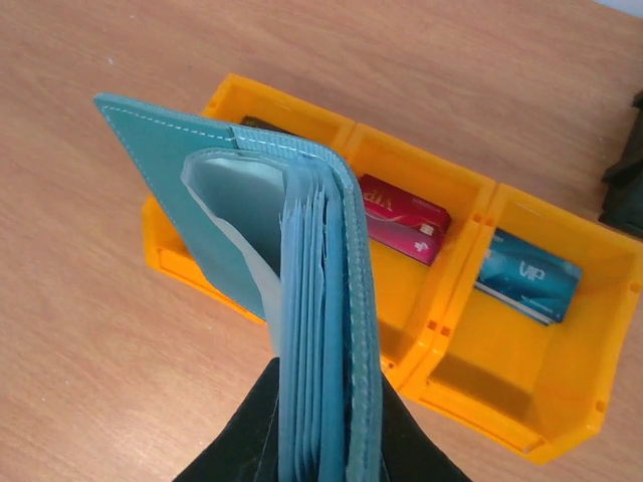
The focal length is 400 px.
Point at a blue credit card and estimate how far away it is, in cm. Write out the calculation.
Pixel: (532, 280)
Edge pixels: (514, 306), (541, 249)
Size in the image = √((541 − 514)² + (306 − 249)²) = 63 px
Real size ≈ 5.6 cm
Distance from the camera = focal length × real size ÷ size in the image = 400 × 5.6 ÷ 63 = 35.6 cm
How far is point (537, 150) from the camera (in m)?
0.390
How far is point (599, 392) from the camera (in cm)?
26.5
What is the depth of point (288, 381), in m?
0.065
